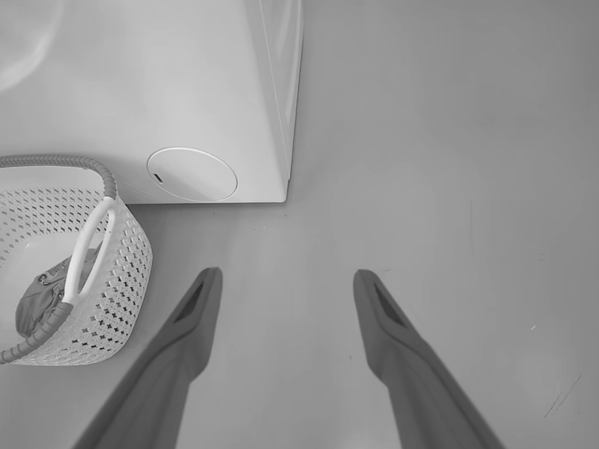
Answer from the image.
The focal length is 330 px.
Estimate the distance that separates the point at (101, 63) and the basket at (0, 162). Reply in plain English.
Approximately 21.9 cm.

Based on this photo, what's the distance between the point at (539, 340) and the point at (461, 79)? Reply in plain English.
approx 38.9 cm

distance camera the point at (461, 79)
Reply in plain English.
Around 53.4 cm.

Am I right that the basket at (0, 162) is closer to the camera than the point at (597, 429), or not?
no

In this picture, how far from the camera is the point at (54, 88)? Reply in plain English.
The point at (54, 88) sits about 28.0 cm away.

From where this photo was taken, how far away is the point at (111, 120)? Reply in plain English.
Maybe 31.3 cm.

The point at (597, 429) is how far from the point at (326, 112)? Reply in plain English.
roughly 47.6 cm

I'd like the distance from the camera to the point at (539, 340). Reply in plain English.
34.5 cm, roughly.

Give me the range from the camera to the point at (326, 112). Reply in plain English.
52.6 cm or so.

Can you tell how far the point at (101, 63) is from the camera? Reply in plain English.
It's about 25.8 cm away.

